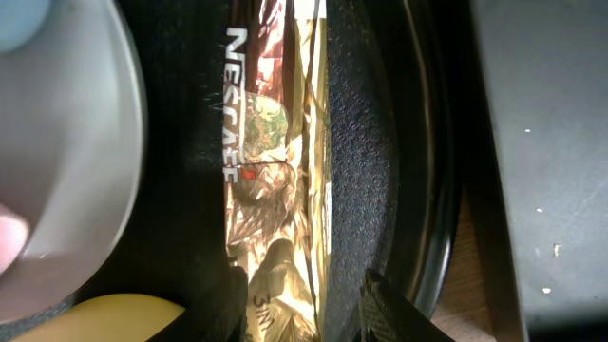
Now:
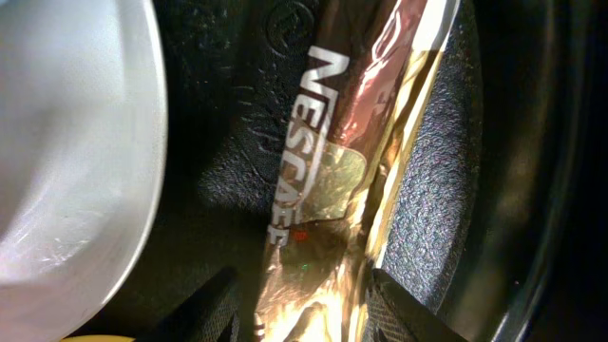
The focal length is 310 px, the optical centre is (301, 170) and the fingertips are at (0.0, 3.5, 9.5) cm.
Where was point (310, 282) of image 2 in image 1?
[269, 221]
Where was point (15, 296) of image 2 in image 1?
[48, 261]
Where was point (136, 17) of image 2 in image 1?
[118, 43]
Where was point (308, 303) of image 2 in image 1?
[272, 240]
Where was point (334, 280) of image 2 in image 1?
[291, 220]
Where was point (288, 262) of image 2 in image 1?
[243, 196]
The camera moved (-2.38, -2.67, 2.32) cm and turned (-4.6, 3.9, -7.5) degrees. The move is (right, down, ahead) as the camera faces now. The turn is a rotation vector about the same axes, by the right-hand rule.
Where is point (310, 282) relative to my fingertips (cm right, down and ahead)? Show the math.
In image 1: (269, 221)
Lens distortion: small
With the camera's turn undone = (269, 221) rotated by (4.6, -3.9, 7.5) degrees = (243, 190)
Shift in y = 190 - 282 = -92 px
Pixels from centre = 190 - 170 = 20 px
Depth = (focal length * move down - pixels from centre * move ahead) / shift = (310 * (-2.67) - 20 * 2.32) / (-92) = (-827.7 - 46.4) / (-92) = -874.1 / (-92) = 9.5 cm
Right of the camera = (x - centre x) * depth / focal length = (310 - 301) * 9.5 / 310 = 0.3 cm
Down from the camera = (y - centre y) * depth / focal length = (282 - 170) * 9.5 / 310 = 3.4 cm
Offset = (right, down, depth) - fingertips = (0.3, 3.4, 9.5) - (0.0, 3.5, 9.5) = (0.3, -0.1, 0.0) cm
Between the fingers? yes
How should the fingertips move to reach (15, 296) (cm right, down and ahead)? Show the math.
In image 1: (48, 261)
Lens distortion: small
With the camera's turn undone = (48, 261) rotated by (4.6, -3.9, 7.5) degrees = (7, 203)
Shift in y = 203 - 296 = -93 px
Pixels from centre = 203 - 170 = 33 px
Depth = (focal length * move down - pixels from centre * move ahead) / shift = (310 * (-2.67) - 33 * 2.32) / (-93) = (-827.7 - 76.56) / (-93) = -904.26 / (-93) = 9.7 cm
Right of the camera = (x - centre x) * depth / focal length = (15 - 301) * 9.7 / 310 = -8.9 cm
Down from the camera = (y - centre y) * depth / focal length = (296 - 170) * 9.7 / 310 = 3.9 cm
Offset = (right, down, depth) - fingertips = (-8.9, 3.9, 9.7) - (0.0, 3.5, 9.5) = (-8.9, 0.4, 0.2) cm
Between the fingers? no
